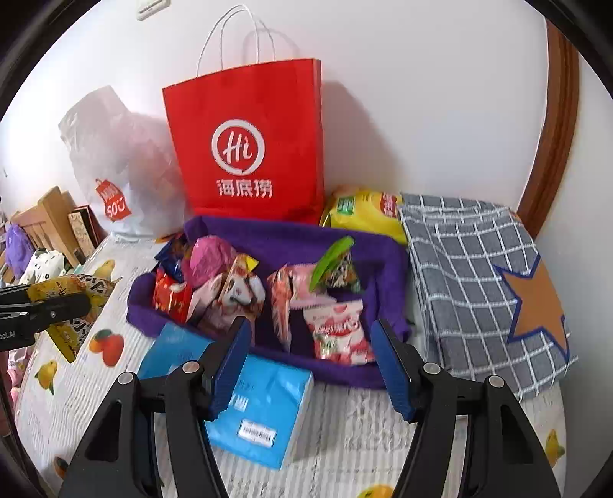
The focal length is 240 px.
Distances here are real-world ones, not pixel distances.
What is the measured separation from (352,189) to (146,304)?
0.372 m

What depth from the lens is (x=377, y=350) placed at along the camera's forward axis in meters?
0.096

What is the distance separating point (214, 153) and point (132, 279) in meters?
0.250

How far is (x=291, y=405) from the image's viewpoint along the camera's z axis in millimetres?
150

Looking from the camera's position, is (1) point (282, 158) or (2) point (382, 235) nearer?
(1) point (282, 158)

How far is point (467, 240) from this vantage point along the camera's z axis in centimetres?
31.5

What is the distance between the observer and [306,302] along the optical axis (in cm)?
26.1

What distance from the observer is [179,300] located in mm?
249

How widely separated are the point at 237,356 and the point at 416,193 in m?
0.436

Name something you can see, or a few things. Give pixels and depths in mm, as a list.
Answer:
- folded grey checked cloth (483, 283): 266 mm
- blue tissue pack (264, 406): 147 mm
- basket (382, 271): 299 mm
- yellow bag (364, 210): 361 mm

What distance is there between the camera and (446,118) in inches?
11.96

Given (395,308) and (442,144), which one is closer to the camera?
(395,308)

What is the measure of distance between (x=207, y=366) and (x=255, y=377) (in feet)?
0.341

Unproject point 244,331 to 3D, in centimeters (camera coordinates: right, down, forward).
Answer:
(-3.0, 3.2, 10.0)

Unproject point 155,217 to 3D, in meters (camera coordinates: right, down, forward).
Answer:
(-0.282, -0.078, 0.359)

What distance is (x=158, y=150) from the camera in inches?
13.05

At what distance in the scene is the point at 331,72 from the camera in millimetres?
286

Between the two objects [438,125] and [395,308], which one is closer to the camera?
[395,308]
